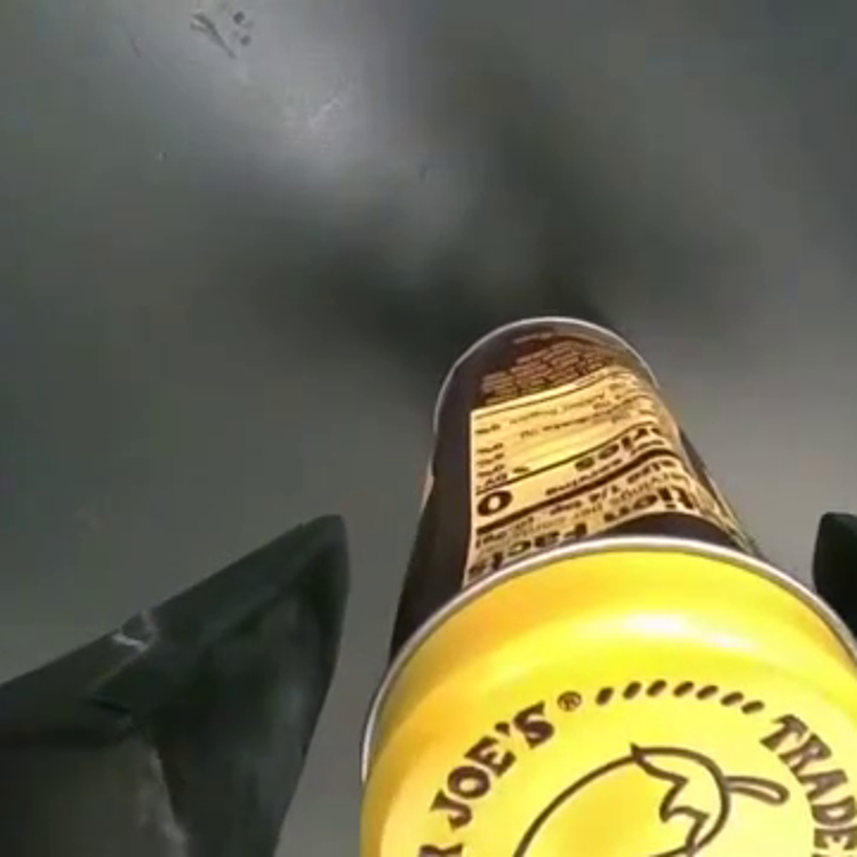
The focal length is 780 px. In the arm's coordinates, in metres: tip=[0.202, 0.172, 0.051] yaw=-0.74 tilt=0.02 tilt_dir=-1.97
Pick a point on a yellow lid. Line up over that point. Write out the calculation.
Yellow lid: at (639, 712)
Spot straight below the gripper: (574, 412)
Gap right in the image ≈ -0.002 m
Gap up in the image ≈ 0.016 m, after correcting for the viewing angle (in raw pixels, the point is below the landing spot)
Image right, in the arm's axes = (cos(yaw), sin(yaw)) = (cos(-0.74), sin(-0.74)) = (0.738, -0.674)
Image up, in the arm's axes = (-sin(yaw), cos(yaw)) = (0.674, 0.738)
Move = gap right × image right + gap up × image up = -0.002 × (0.738, -0.674) + 0.016 × (0.674, 0.738) = (0.009, 0.013) m
New position = tip + move = (0.202, 0.172) + (0.009, 0.013) = (0.211, 0.185) m
Distance to move = √(0.009² + 0.013²) = 0.016 m
Lined up already (within 0.02 m)? 0.016 < 0.02, so yes
